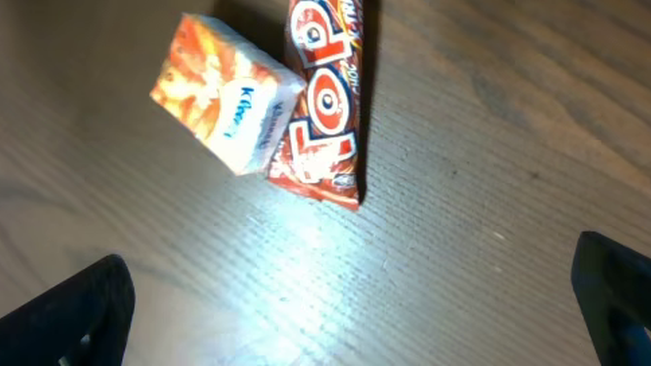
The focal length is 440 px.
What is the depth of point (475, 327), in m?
0.230
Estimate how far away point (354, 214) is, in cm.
23.8
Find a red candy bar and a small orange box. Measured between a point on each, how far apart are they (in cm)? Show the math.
Red candy bar: pixel (326, 70), depth ≈ 20.9 cm
Small orange box: pixel (225, 94), depth ≈ 20.6 cm
Difference in the image plane ≈ 4.9 cm
Depth difference = 20.9 - 20.6 = 0.3 cm
Distance = √(difference in the image plane² + depth difference²) = √(4.9² + 0.3²) = 4.9 cm
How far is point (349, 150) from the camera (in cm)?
21.5
